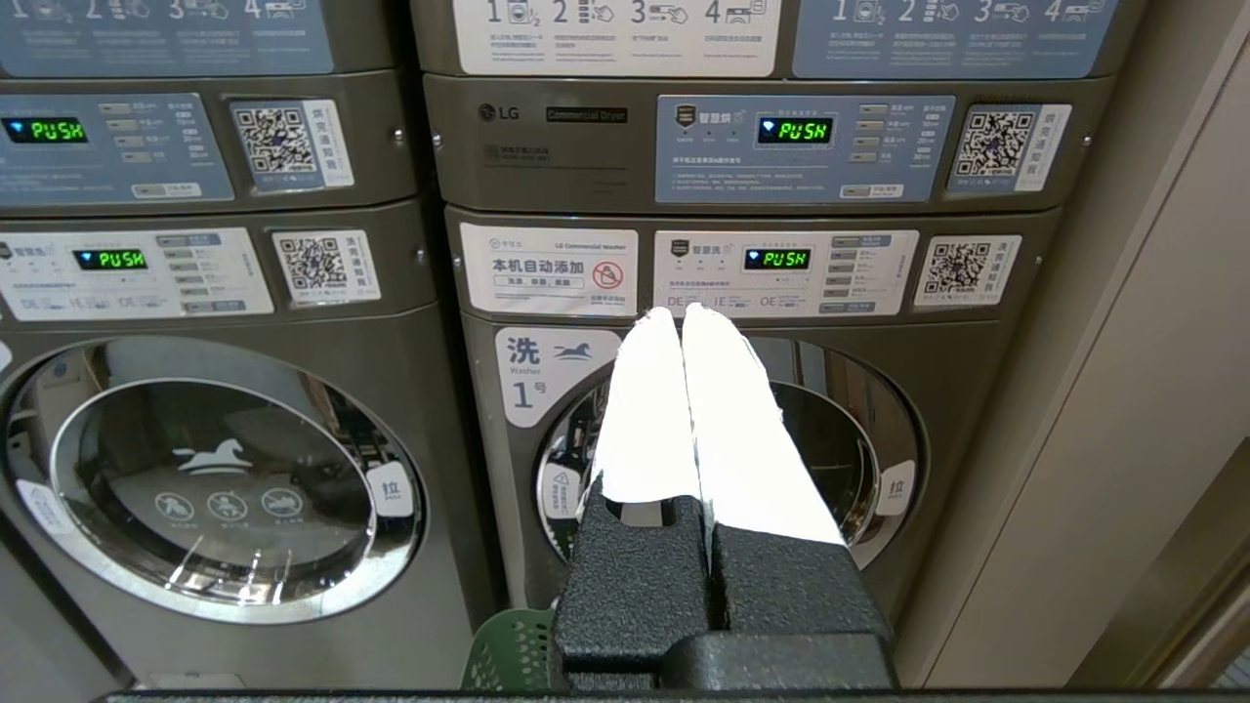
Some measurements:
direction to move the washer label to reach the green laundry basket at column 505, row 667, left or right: left
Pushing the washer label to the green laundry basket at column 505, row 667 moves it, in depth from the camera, farther
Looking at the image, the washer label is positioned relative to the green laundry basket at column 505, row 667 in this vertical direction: up.
